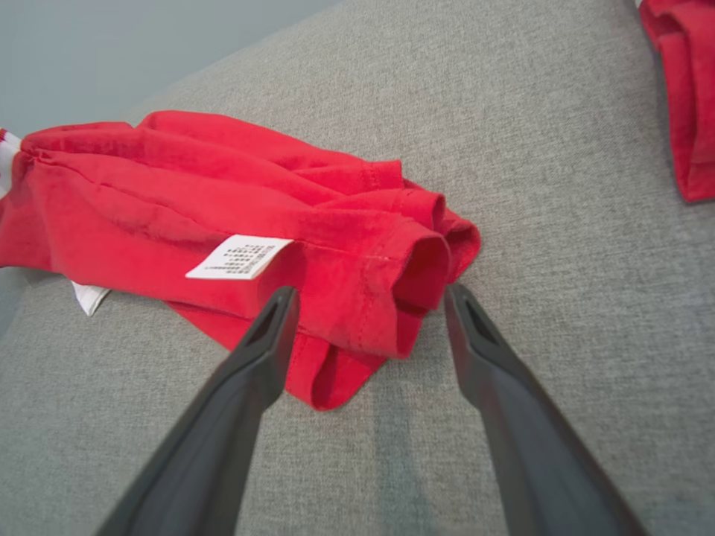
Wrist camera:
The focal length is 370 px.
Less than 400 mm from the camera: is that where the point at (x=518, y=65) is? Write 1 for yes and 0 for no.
1
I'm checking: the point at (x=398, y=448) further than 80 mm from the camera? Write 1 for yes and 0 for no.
1
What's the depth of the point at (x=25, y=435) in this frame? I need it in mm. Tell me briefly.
212 mm, roughly.
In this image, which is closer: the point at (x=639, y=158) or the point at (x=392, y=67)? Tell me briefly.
The point at (x=639, y=158) is the nearer one.
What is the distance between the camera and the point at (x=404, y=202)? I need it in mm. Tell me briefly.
It's about 124 mm away.
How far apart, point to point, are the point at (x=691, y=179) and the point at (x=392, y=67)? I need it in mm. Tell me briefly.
Just about 158 mm.
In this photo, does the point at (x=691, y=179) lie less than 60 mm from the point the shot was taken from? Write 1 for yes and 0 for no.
0
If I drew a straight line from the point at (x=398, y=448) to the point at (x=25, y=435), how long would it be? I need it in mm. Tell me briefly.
Somewhere around 235 mm.
